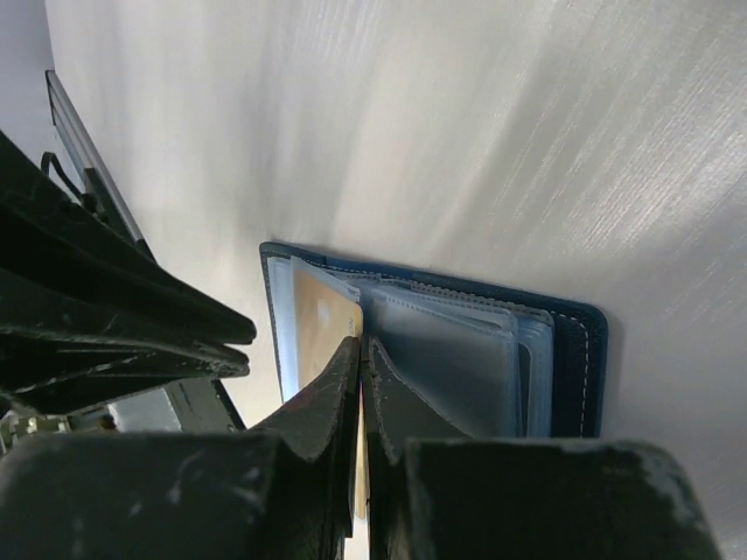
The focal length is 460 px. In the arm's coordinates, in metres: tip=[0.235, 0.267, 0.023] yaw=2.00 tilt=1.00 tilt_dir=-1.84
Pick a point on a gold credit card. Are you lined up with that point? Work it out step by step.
Gold credit card: at (328, 317)
Where the gripper would land if lowered straight down: (389, 336)
Offset right in the image ≈ -0.028 m
Offset up in the image ≈ -0.001 m
Image right, in the arm's axes = (cos(yaw), sin(yaw)) = (cos(2.00), sin(2.00)) = (-0.416, 0.909)
Image up, in the arm's axes = (-sin(yaw), cos(yaw)) = (-0.909, -0.416)
Move = offset right * image right + offset up * image up = -0.028 * (-0.416, 0.909) + (-0.001) * (-0.909, -0.416) = (0.013, -0.025) m
New position = tip + move = (0.235, 0.267) + (0.013, -0.025) = (0.248, 0.242) m
Distance to move = sqrt(0.013^2 + (-0.025)^2) = 0.028 m
Lined up (within 0.02 m)? 0.028 >= 0.02, so no
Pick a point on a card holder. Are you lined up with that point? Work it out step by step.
Card holder: at (577, 326)
Where the gripper would land if lowered straight down: (389, 336)
Offset right in the image ≈ 0.064 m
Offset up in the image ≈ 0.025 m
Image right, in the arm's axes = (cos(yaw), sin(yaw)) = (cos(2.00), sin(2.00)) = (-0.416, 0.909)
Image up, in the arm's axes = (-sin(yaw), cos(yaw)) = (-0.909, -0.416)
Move = offset right * image right + offset up * image up = 0.064 * (-0.416, 0.909) + 0.025 * (-0.909, -0.416) = (-0.049, 0.048) m
New position = tip + move = (0.235, 0.267) + (-0.049, 0.048) = (0.186, 0.315) m
Distance to move = sqrt((-0.049)^2 + 0.048^2) = 0.069 m
Lined up (within 0.02 m)? 0.069 >= 0.02, so no
